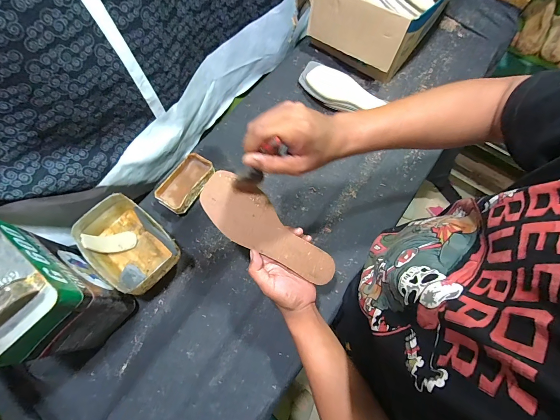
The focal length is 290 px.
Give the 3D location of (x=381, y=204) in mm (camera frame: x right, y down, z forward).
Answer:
(224, -13, 641)

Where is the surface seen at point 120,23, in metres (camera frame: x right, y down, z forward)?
(-0.303, -0.354, 0.557)

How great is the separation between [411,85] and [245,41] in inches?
20.62

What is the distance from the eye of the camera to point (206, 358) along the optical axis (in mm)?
527

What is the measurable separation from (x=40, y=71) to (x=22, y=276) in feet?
1.14

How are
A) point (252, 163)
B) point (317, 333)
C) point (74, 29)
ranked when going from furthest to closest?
point (74, 29), point (317, 333), point (252, 163)

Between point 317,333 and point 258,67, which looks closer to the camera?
point 317,333

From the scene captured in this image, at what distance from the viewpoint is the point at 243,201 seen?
0.44 m

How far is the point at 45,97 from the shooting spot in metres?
0.52

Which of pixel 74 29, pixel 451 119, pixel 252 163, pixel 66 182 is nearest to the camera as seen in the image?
pixel 252 163

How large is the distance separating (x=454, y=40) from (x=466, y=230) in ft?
2.51

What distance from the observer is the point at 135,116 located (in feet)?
2.33

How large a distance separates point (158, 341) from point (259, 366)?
197 millimetres

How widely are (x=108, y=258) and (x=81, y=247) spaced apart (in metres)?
0.06

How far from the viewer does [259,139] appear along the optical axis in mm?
306

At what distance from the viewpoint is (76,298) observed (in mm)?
381

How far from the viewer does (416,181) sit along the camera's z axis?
651 mm

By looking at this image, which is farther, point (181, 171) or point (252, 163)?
point (181, 171)

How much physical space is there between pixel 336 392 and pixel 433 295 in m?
0.20

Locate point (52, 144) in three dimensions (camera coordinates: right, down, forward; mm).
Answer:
(-456, -131, 587)

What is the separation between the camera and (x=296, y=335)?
0.43m

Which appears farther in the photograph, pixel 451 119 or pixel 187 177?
pixel 187 177

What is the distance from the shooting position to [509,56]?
46.33 inches
